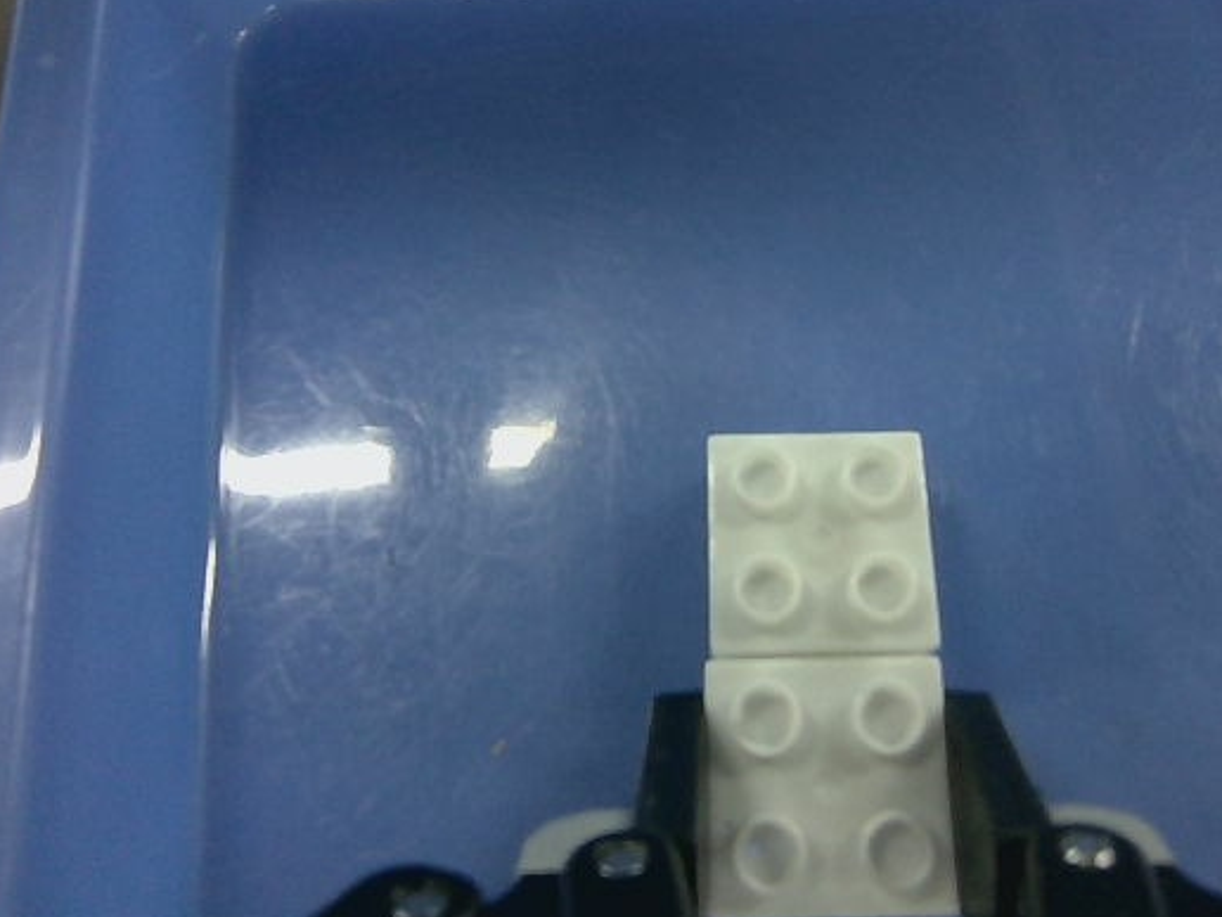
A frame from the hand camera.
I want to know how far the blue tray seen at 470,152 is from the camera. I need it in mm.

206

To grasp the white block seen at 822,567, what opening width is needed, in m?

0.031

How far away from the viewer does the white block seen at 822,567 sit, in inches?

6.1

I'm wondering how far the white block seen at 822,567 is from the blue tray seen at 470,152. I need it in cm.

10.6

